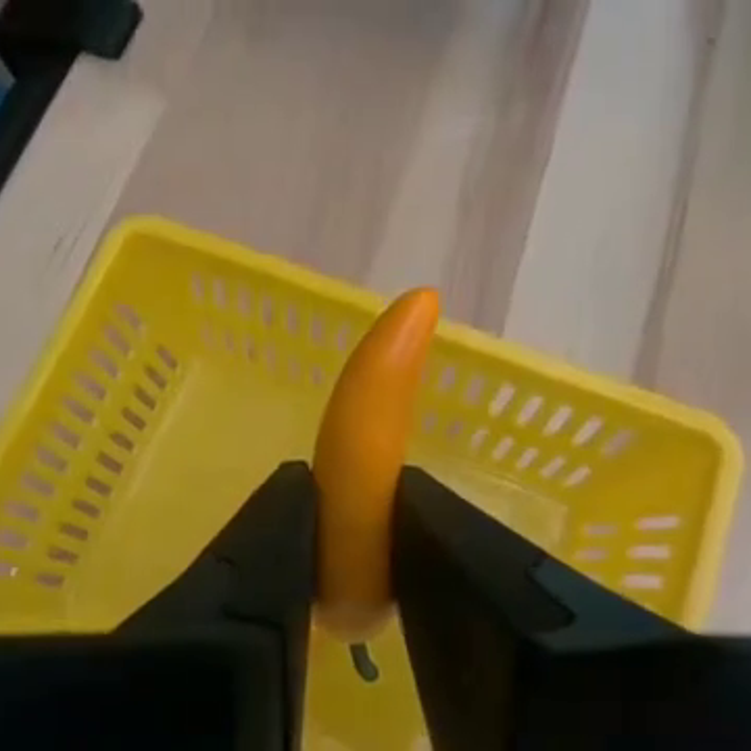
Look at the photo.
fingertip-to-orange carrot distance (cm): 2
